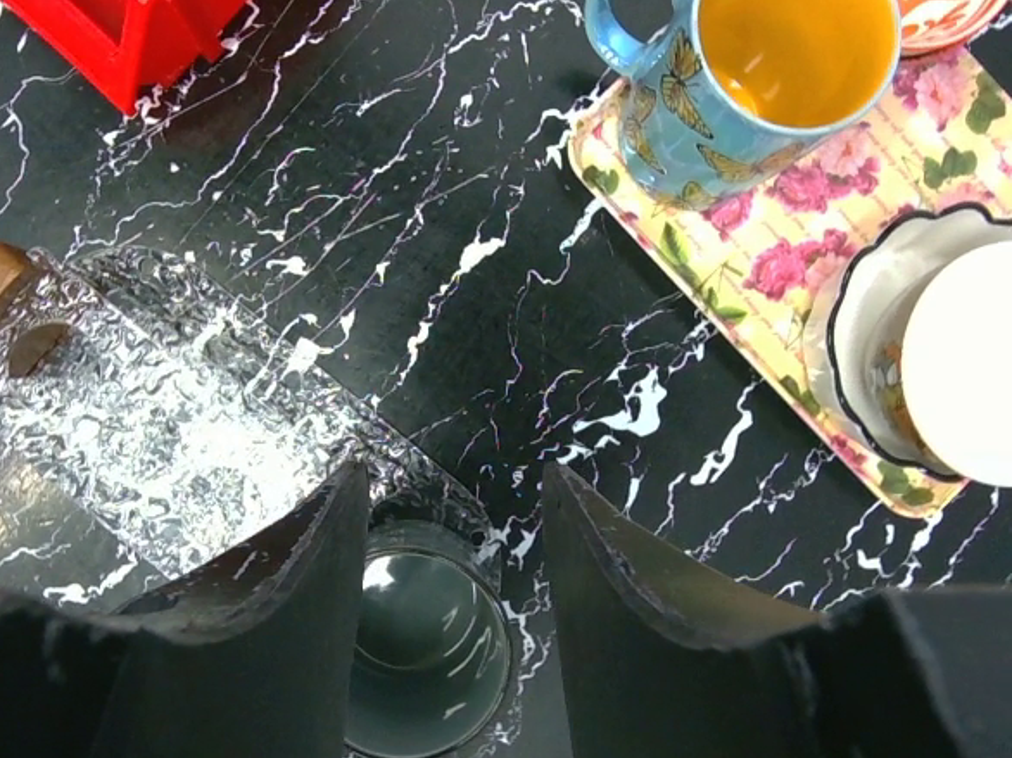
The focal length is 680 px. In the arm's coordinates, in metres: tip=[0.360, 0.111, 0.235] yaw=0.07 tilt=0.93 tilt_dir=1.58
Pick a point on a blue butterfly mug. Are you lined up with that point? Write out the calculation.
Blue butterfly mug: at (736, 61)
Going straight down, the gripper lands at: (431, 451)
Offset right in the image ≈ 0.149 m
Offset up in the image ≈ 0.190 m
Image right, in the arm's axes = (cos(yaw), sin(yaw)) = (cos(0.07), sin(0.07)) = (0.998, 0.070)
Image up, in the arm's axes = (-sin(yaw), cos(yaw)) = (-0.070, 0.998)
Move = offset right × image right + offset up × image up = 0.149 × (0.998, 0.070) + 0.190 × (-0.070, 0.998) = (0.135, 0.200) m
New position = tip + move = (0.360, 0.111) + (0.135, 0.200) = (0.495, 0.311) m
Length of the move = √(0.135² + 0.200²) = 0.241 m
Lined up (within 0.02 m)? 0.241 ≥ 0.02, so no
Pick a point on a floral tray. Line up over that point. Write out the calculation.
Floral tray: at (753, 266)
Going straight down, the gripper lands at: (431, 451)
Offset right in the image ≈ 0.182 m
Offset up in the image ≈ 0.102 m
Image right, in the arm's axes = (cos(yaw), sin(yaw)) = (cos(0.07), sin(0.07)) = (0.998, 0.070)
Image up, in the arm's axes = (-sin(yaw), cos(yaw)) = (-0.070, 0.998)
Move = offset right × image right + offset up × image up = 0.182 × (0.998, 0.070) + 0.102 × (-0.070, 0.998) = (0.174, 0.115) m
New position = tip + move = (0.360, 0.111) + (0.174, 0.115) = (0.534, 0.226) m
Length of the move = √(0.174² + 0.115²) = 0.209 m
Lined up before the move (within 0.02 m)? 0.209 ≥ 0.02, so no
